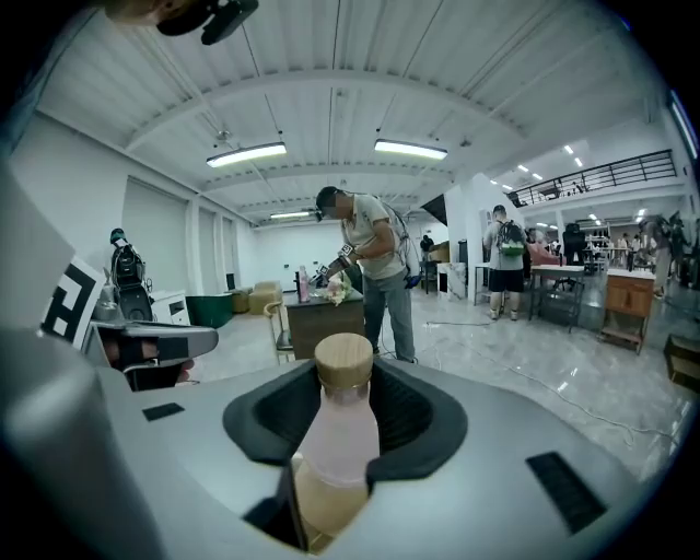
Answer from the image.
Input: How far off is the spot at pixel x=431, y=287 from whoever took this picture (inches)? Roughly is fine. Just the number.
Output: 170
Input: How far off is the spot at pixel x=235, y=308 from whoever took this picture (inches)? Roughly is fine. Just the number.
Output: 131
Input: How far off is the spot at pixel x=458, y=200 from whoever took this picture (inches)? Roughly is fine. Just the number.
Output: 133
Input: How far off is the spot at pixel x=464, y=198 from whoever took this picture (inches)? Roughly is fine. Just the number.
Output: 114
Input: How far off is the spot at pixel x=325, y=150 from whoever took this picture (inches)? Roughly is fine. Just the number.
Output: 92
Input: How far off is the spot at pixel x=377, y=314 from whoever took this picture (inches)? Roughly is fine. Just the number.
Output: 56
